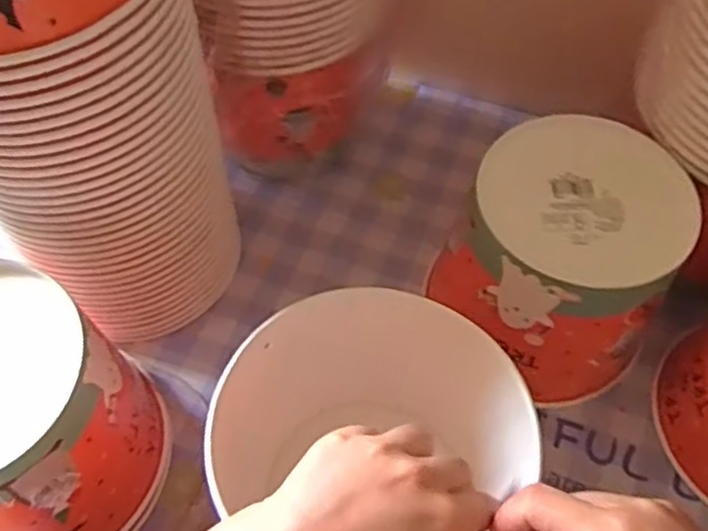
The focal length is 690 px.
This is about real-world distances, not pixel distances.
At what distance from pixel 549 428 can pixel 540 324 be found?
0.329 feet

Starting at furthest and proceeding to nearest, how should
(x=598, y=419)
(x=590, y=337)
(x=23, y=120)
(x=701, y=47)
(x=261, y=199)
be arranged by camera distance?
1. (x=261, y=199)
2. (x=598, y=419)
3. (x=590, y=337)
4. (x=701, y=47)
5. (x=23, y=120)

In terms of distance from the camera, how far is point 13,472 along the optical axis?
0.32 meters

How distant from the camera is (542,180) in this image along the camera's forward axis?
0.44 meters

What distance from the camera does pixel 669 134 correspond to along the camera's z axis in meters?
0.44

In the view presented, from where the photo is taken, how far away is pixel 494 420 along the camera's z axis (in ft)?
1.19

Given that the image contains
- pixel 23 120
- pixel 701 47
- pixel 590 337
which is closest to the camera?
pixel 23 120

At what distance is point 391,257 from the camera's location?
55.6 centimetres

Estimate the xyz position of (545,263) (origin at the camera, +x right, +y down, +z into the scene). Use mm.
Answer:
(110, -1, 403)

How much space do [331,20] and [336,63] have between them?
37mm

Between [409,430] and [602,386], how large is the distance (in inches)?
8.89

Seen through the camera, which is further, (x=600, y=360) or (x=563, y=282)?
(x=600, y=360)

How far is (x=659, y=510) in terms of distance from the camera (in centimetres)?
29.1

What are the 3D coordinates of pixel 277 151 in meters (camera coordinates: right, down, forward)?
(-0.062, -0.092, 0.564)

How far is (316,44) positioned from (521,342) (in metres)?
0.24

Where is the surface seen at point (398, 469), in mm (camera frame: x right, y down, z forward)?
(19, 89, 299)

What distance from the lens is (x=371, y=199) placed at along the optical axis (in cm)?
58.7

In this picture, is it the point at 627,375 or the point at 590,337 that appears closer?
the point at 590,337

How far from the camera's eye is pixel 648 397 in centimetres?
50.0

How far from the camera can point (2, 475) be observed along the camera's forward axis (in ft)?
1.03

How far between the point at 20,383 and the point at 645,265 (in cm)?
34.5

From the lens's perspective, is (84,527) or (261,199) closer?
(84,527)

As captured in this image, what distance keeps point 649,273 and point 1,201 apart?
36.3 cm
